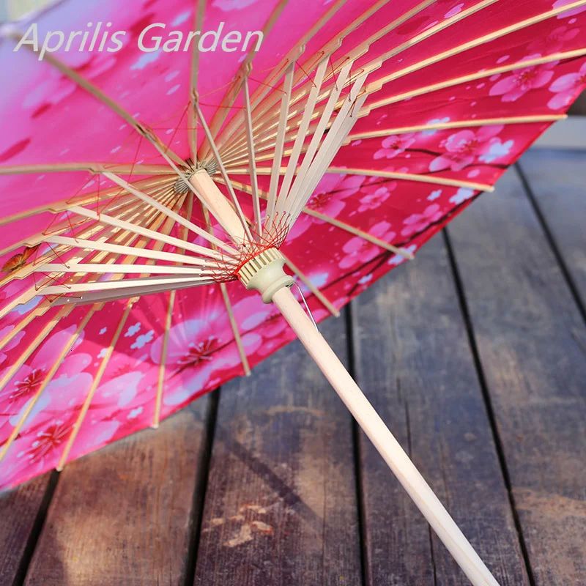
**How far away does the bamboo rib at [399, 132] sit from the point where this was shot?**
about 891 millimeters

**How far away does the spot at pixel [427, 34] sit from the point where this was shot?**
about 785 millimeters

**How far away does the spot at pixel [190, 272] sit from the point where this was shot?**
about 801 millimeters

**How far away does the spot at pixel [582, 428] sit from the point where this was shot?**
about 1032 millimeters

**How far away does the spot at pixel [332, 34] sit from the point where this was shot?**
about 760 millimeters

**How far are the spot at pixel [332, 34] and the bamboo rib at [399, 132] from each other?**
about 155 millimeters

